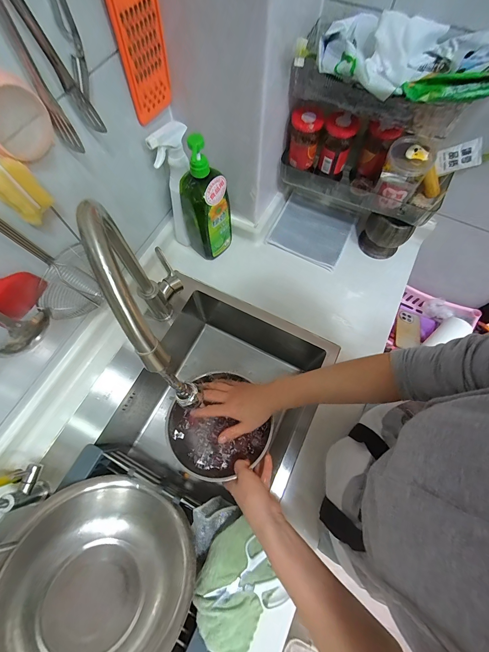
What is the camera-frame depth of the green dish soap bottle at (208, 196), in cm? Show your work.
Edges: (194, 132), (212, 260)
Actual span across the line of sight ~ 27.7 cm
Span in the image = sqrt((212 - 194)**2 + (260 - 132)**2) = 129 px
Focal length ~ 270 px
Depth = focal length * actual span / span in the image = 270 * 27.7 / 129 = 58.0 cm
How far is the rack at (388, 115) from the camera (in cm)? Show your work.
Edges: (288, 97), (453, 175)
Actual span across the line of sight ~ 35.8 cm
Span in the image = sqrt((453 - 288)**2 + (175 - 97)**2) = 183 px
Depth = focal length * actual span / span in the image = 270 * 35.8 / 183 = 52.8 cm
